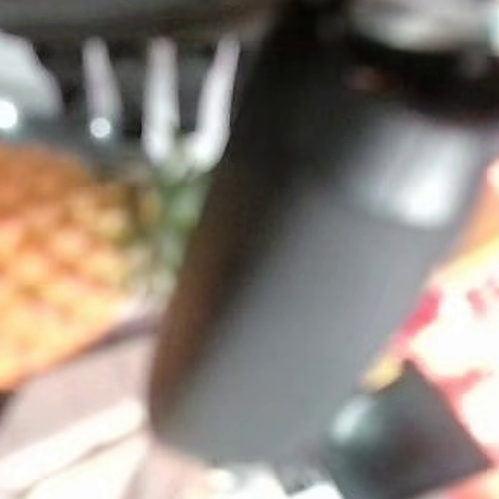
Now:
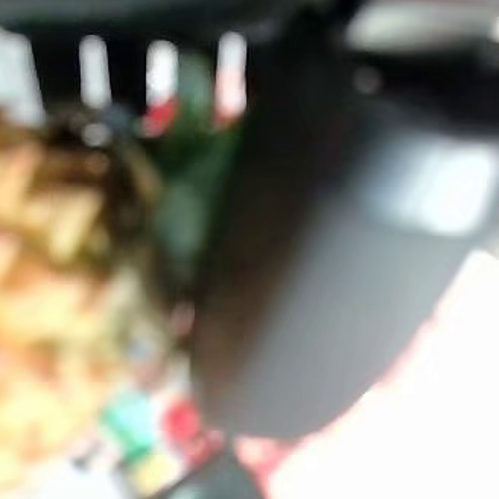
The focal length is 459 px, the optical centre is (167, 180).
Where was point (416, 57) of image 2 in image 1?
on the gripper
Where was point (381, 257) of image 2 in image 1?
on the gripper
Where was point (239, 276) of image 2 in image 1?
on the gripper
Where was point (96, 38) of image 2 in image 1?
on the gripper
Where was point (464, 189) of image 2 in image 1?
on the gripper
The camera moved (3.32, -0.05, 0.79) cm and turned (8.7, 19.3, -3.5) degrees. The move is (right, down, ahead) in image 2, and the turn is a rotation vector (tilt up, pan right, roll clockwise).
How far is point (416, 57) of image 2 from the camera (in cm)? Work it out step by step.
In image 1: it moves with the camera, so can't triangulate
Depth: about 4.2 cm
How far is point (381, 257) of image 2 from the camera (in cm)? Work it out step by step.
In image 1: it moves with the camera, so can't triangulate
Depth: about 4.3 cm
